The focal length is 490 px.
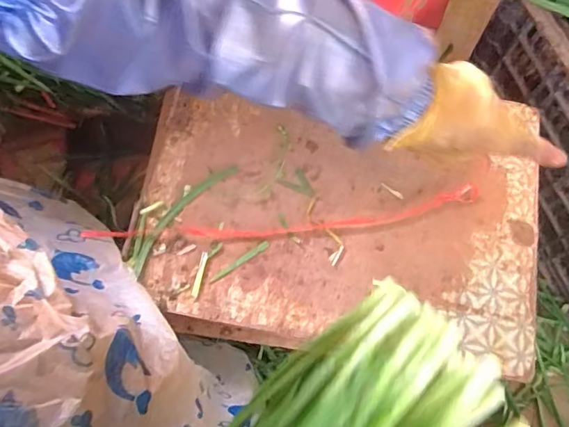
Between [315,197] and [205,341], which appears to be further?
[205,341]

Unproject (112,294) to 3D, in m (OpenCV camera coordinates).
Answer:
(-0.165, 0.077, 0.466)

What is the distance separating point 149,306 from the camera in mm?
454

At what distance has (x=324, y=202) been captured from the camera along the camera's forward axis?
548 millimetres

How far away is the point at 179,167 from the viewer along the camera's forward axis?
55.7 centimetres

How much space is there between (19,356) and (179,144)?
31.5cm

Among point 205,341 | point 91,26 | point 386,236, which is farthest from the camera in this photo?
point 205,341

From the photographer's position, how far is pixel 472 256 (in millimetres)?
520

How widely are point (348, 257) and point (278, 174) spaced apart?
0.12m

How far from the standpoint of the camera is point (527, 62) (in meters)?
0.69

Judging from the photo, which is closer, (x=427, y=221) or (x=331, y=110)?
(x=331, y=110)

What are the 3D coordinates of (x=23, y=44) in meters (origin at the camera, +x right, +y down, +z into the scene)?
(-0.135, -0.087, 0.251)

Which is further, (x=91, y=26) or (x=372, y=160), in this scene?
(x=372, y=160)

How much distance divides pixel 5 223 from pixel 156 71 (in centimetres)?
17.6

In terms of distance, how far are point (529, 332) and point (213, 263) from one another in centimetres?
33.2

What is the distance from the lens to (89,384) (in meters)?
0.31

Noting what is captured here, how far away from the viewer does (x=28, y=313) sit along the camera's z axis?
323mm

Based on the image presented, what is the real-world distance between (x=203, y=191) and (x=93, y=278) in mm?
147

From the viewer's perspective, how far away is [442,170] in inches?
21.89

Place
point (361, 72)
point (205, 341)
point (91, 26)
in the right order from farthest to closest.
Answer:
point (205, 341) > point (361, 72) > point (91, 26)

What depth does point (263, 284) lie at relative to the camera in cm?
51.3

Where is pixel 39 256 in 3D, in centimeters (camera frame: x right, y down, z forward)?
(-18.5, 3.2, 36.8)

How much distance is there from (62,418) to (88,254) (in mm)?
235
